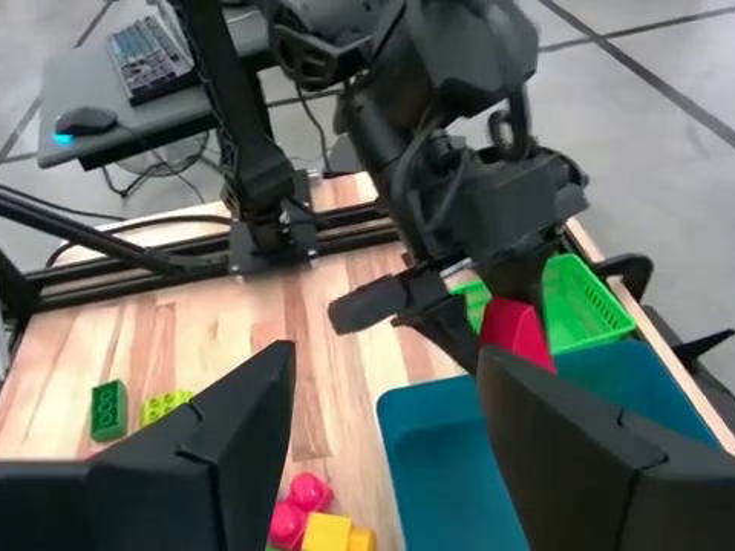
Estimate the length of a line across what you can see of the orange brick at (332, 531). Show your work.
Real size ≈ 3.7 cm
Edge pixels: (305, 531), (349, 531)
Apparent size = 349 - 305 = 44 px
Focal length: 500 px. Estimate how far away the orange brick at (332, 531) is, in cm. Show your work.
Depth = focal length × real size / apparent size = 500 × 3.7 / 44 = 42.0 cm
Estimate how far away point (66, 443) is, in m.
0.548
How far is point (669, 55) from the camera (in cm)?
259.0
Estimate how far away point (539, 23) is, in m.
3.105
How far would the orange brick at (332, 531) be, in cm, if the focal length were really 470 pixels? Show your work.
Depth = focal length × real size / apparent size = 470 × 3.7 / 44 = 39.5 cm
